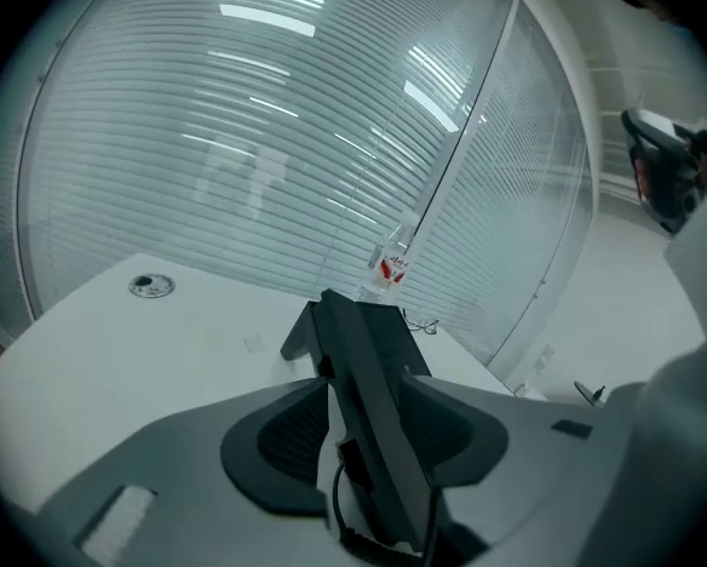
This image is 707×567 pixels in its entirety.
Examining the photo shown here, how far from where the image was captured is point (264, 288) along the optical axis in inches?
13.31

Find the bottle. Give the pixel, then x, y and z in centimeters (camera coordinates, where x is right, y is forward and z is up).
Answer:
[392, 261], at (6.1, 27.9, 3.5)

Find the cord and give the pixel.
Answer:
[360,545]

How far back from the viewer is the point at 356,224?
0.372 meters

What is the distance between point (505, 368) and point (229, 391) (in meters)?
1.735

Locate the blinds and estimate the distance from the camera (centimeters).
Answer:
[274, 139], 25.5 centimeters

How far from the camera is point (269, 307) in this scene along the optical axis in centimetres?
30.0

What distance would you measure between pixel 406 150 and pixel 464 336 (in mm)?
700

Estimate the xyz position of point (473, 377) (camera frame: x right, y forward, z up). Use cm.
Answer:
(28.4, 35.3, -22.2)

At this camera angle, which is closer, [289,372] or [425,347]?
[289,372]

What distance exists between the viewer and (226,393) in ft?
0.492

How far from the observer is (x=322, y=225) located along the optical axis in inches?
13.79

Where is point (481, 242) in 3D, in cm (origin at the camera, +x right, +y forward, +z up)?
(40.0, 49.7, 13.1)

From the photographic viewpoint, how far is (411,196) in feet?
1.252

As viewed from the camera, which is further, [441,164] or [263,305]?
[441,164]

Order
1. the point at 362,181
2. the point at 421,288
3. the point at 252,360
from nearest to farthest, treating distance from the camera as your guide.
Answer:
1. the point at 252,360
2. the point at 362,181
3. the point at 421,288

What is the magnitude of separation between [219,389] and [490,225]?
0.727 metres

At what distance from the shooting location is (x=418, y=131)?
0.319m

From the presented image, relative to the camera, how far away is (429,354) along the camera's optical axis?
0.375 m

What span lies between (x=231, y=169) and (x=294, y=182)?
11.3cm

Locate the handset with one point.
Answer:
(360, 356)
